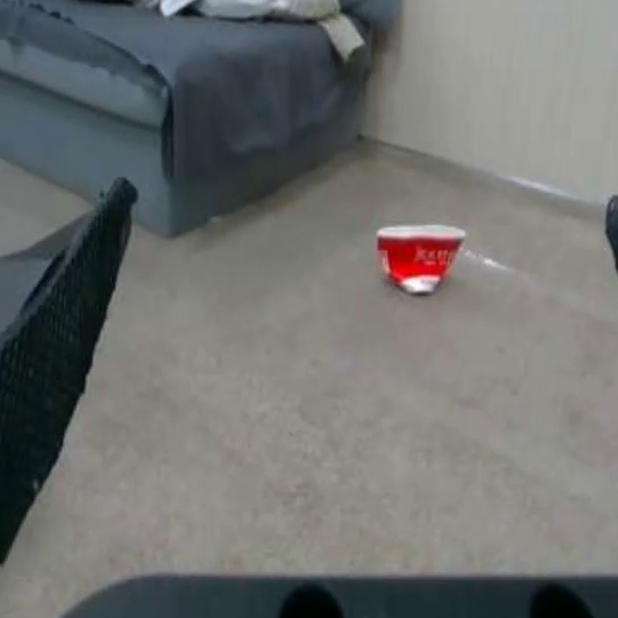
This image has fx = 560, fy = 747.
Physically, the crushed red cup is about 127 mm in length.
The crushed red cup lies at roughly 988 mm from the camera.
